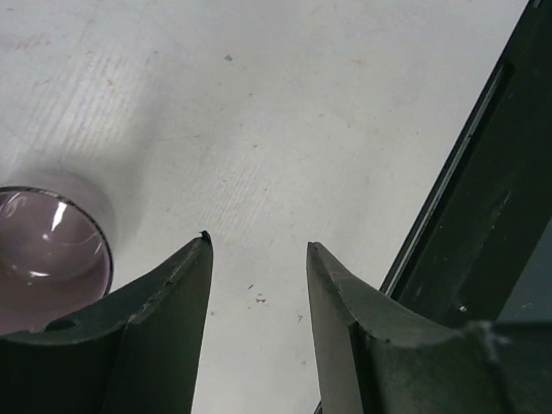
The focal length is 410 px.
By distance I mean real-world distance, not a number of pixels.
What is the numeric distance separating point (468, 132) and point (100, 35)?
0.324 metres

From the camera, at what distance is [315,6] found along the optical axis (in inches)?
12.21

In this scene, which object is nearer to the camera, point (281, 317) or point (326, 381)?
point (326, 381)

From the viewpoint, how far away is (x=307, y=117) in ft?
1.077

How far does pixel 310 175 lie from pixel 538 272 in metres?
0.303

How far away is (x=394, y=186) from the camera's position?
36.9 cm

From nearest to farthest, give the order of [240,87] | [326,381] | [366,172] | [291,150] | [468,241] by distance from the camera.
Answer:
1. [326,381]
2. [240,87]
3. [291,150]
4. [366,172]
5. [468,241]

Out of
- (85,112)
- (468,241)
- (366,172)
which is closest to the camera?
(85,112)

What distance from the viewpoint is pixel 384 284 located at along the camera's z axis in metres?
0.391

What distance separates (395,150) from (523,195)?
0.163 meters

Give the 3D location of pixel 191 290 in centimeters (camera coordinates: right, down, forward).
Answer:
(-2.5, 2.5, 11.9)

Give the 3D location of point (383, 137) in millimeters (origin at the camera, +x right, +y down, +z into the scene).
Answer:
(94, -61, 354)

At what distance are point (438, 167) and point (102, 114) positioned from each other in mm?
292

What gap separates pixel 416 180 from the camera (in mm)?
374

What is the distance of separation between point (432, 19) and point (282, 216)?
212 mm

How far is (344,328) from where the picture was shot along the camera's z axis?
0.076 metres

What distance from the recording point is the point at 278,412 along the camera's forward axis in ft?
1.262

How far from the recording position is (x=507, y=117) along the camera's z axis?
1.282 feet

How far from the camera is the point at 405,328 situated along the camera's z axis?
2.83 inches

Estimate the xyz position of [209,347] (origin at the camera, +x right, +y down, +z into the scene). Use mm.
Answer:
(-57, 120, 347)

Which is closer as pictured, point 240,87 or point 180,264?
point 180,264

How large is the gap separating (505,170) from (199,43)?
31.6cm

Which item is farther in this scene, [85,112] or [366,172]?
[366,172]
